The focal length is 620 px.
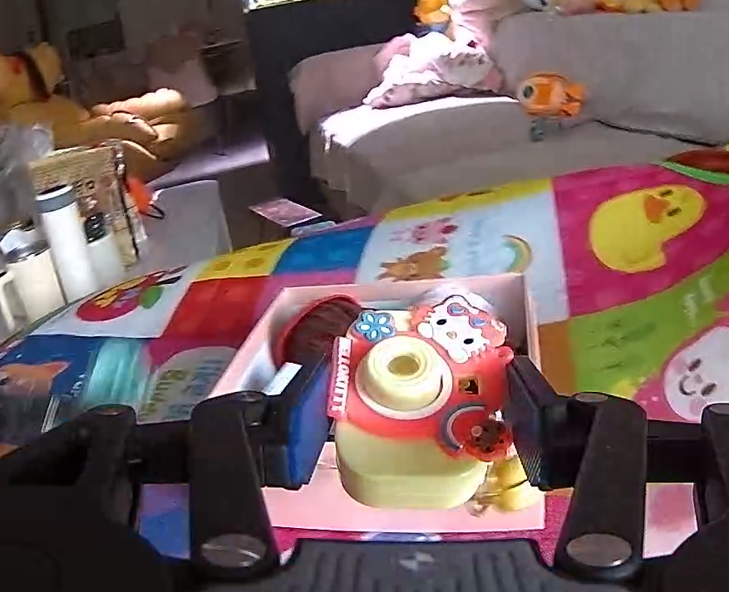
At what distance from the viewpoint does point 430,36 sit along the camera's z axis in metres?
2.089

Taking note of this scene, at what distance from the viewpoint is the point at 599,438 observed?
0.082m

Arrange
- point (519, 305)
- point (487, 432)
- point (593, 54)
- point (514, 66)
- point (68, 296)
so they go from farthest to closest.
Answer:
point (514, 66) > point (593, 54) > point (68, 296) > point (519, 305) > point (487, 432)

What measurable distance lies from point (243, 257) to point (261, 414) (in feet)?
2.012

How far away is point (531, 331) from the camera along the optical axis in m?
0.390

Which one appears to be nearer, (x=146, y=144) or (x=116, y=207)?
(x=116, y=207)

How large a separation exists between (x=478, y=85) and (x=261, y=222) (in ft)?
2.803

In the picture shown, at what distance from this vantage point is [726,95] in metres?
1.028

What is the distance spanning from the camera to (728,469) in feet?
0.226

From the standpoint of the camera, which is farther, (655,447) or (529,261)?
(529,261)

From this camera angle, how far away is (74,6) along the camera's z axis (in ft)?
15.946

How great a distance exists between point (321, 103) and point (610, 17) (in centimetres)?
118.1

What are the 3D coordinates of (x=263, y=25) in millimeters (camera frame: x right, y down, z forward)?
(-437, -1105, 2366)

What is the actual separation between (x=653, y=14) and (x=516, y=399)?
1.447 metres

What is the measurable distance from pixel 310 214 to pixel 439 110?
0.496 meters

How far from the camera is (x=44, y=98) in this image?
241.8cm

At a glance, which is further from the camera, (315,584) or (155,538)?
(155,538)

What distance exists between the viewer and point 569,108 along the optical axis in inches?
60.16

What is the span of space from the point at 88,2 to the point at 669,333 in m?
5.943

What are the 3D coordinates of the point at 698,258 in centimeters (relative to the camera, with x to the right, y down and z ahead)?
(27.3, -2.5, 45.6)

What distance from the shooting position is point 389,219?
0.689 metres

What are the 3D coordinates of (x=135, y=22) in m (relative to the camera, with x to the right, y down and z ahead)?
(-2.190, -2.474, 5.104)

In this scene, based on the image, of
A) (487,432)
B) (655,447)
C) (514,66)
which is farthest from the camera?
(514,66)
